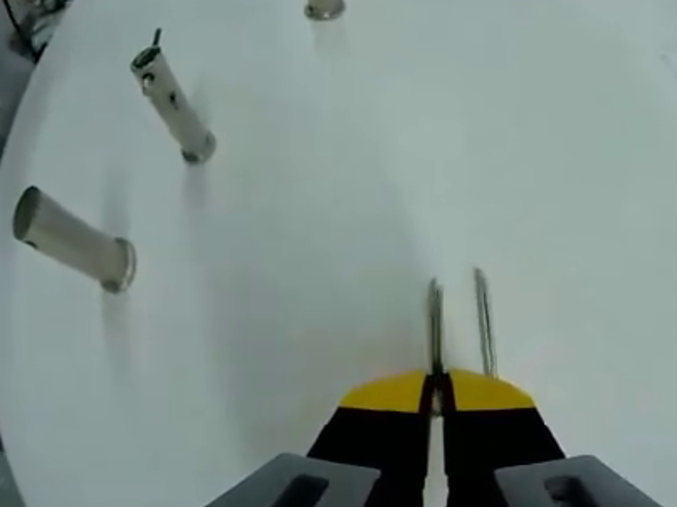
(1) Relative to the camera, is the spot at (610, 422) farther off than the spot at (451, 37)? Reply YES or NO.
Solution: NO
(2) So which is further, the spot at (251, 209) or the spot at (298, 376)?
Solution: the spot at (251, 209)
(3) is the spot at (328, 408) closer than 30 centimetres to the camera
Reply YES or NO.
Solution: YES
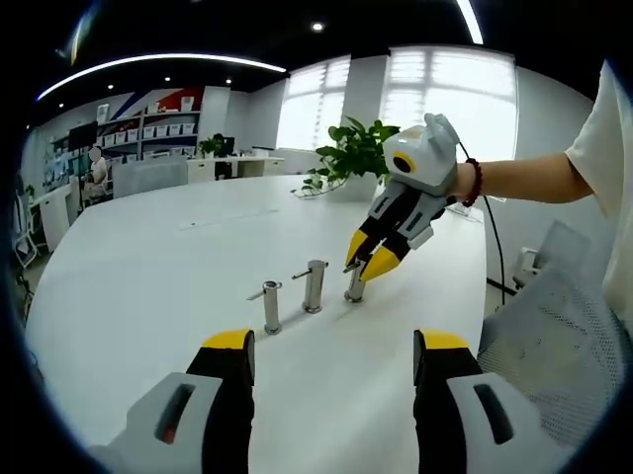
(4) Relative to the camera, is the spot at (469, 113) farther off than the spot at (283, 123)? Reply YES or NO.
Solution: NO
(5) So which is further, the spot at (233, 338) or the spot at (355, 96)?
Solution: the spot at (355, 96)
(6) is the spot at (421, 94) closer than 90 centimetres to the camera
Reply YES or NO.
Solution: NO
